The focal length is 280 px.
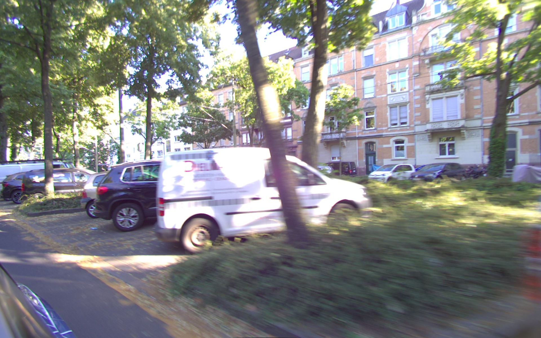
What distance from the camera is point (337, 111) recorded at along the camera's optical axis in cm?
3662

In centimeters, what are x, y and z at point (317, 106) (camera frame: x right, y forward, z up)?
(161, 879, 188)

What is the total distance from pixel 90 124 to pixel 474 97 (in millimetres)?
43394

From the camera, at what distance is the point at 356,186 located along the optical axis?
5.40 m

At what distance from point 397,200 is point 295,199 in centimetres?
313

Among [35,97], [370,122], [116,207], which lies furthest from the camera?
[370,122]

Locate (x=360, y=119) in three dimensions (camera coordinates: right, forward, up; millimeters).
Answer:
(7098, 21272, 3537)

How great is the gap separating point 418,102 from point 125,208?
32298mm

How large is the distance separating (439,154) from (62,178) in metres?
32.6

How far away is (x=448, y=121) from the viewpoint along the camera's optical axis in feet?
92.5

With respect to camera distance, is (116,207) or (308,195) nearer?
(308,195)

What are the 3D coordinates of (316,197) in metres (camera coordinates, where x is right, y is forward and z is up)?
(0.93, 5.16, -0.52)

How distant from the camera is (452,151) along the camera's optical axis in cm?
2945

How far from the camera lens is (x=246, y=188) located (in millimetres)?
4892

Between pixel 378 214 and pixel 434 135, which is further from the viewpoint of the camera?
pixel 434 135

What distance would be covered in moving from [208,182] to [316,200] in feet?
6.47

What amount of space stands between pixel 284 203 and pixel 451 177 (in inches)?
533

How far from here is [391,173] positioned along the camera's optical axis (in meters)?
9.18

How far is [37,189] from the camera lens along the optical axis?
1261 centimetres

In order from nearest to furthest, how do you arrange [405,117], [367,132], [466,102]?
[466,102], [405,117], [367,132]

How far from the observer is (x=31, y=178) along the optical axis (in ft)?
41.3

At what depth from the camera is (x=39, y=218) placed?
9416 mm

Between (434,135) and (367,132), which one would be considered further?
(367,132)
